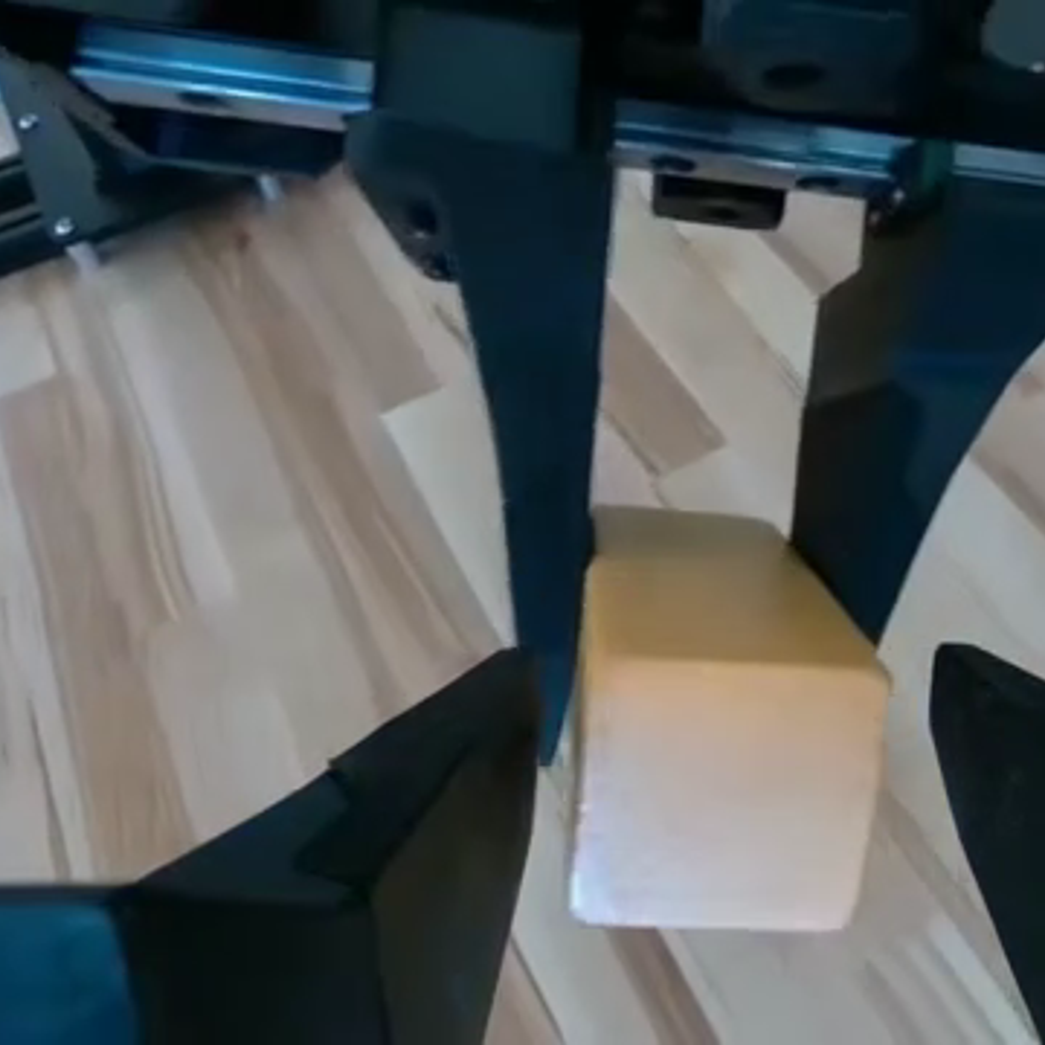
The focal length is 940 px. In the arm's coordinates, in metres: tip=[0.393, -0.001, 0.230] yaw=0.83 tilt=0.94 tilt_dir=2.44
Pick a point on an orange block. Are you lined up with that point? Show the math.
Orange block: at (686, 796)
Where the gripper would land, going straight down: (749, 694)
Error right in the image ≈ -0.008 m
Error up in the image ≈ -0.012 m
Image right, in the arm's axes = (cos(yaw), sin(yaw)) = (cos(0.83), sin(0.83)) = (0.675, 0.738)
Image up, in the arm's axes = (-sin(yaw), cos(yaw)) = (-0.738, 0.675)
Move = error right · image right + error up · image up = -0.008 · (0.675, 0.738) + (-0.012) · (-0.738, 0.675) = (0.003, -0.014) m
New position = tip + move = (0.393, -0.001) + (0.003, -0.014) = (0.396, -0.015) m
Length of the move = √(0.003² + (-0.014)²) = 0.014 m
Lined up (within 0.02 m)? 0.014 < 0.02, so yes
